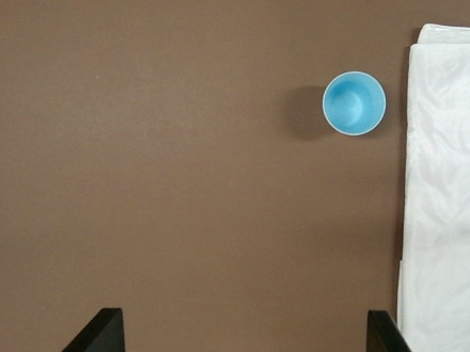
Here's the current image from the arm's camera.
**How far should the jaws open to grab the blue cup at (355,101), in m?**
Roughly 0.085 m.

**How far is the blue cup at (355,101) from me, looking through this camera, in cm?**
57.7 cm or so.

